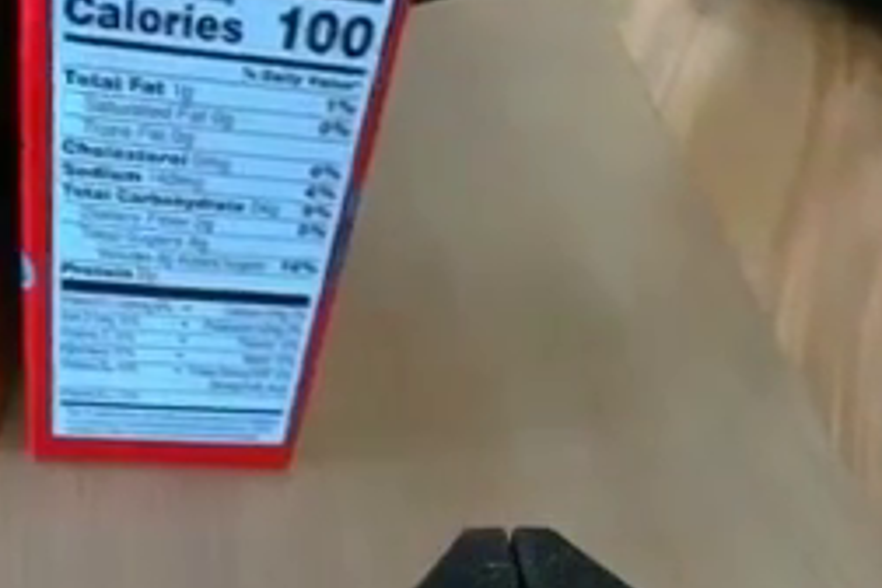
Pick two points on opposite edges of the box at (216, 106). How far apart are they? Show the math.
Physical size ≈ 4.0 cm
Edges: (22, 106), (379, 106)
Size in pixels = 379 - 22 = 357 px
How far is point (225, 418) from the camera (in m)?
0.173
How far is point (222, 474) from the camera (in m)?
0.189
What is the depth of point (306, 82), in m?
0.126
